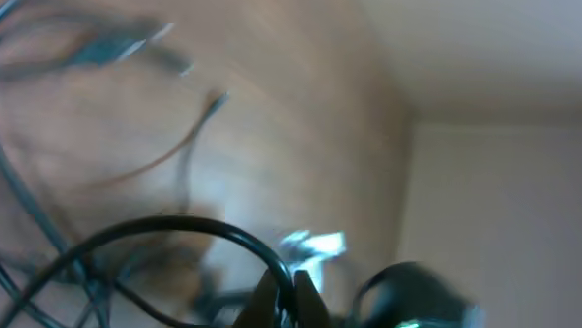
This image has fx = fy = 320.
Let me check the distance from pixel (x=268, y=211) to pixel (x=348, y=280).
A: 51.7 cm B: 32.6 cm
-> B: 32.6 cm
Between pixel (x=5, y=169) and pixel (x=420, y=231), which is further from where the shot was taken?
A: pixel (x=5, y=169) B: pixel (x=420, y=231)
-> B: pixel (x=420, y=231)
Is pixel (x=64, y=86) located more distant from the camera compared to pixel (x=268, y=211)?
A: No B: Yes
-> A: No
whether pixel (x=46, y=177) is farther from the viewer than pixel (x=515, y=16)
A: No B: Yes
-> A: No
